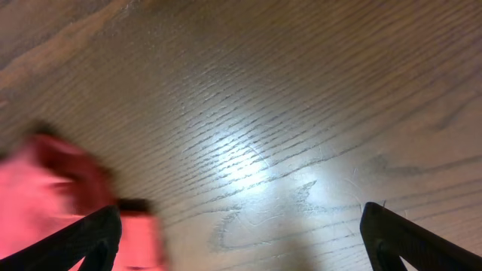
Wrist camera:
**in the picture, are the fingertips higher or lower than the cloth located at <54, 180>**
lower

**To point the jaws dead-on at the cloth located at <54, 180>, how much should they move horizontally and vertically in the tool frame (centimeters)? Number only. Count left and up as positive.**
15, -5

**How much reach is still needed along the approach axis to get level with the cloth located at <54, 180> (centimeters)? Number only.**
10

